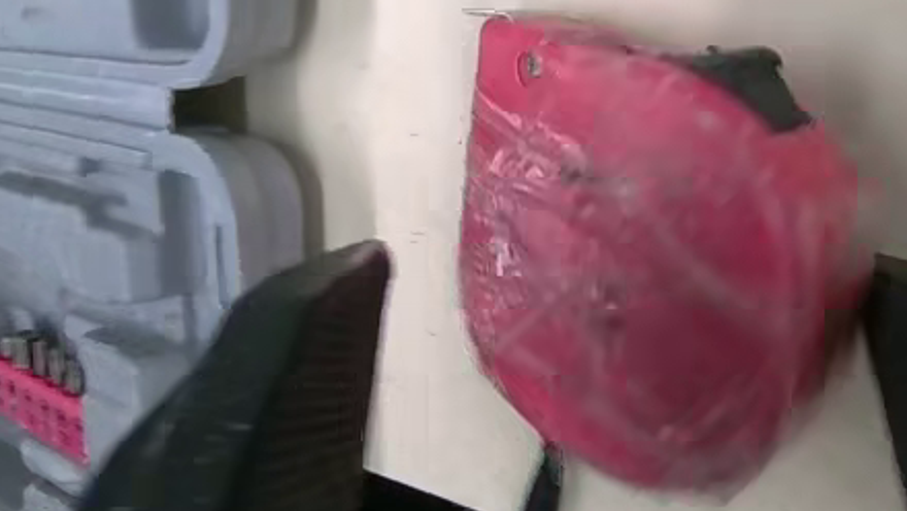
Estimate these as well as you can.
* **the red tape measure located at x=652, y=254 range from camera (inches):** 3.4
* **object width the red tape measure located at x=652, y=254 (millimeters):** 50
